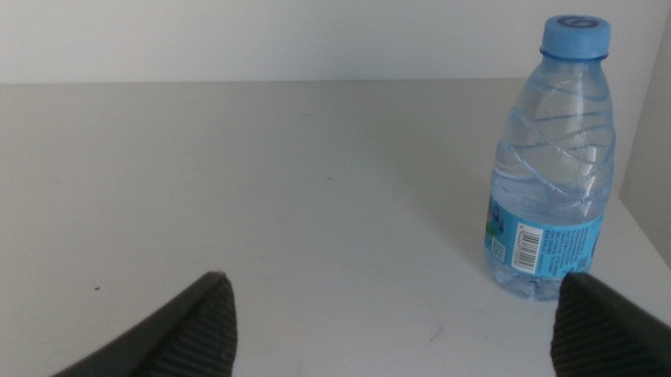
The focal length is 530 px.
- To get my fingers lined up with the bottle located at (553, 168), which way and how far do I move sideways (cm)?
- Should be 8.8 cm to the right.
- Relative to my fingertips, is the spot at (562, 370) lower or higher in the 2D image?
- The spot at (562, 370) is lower in the 2D image.
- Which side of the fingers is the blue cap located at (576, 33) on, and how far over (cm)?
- Just about 8.9 cm to the right.
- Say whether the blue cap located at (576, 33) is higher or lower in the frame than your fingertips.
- The blue cap located at (576, 33) is higher in the frame.
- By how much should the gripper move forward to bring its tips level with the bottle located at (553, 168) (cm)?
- 15.7 cm in the pointing direction.
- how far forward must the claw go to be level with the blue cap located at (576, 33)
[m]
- Looks like 0.153 m.
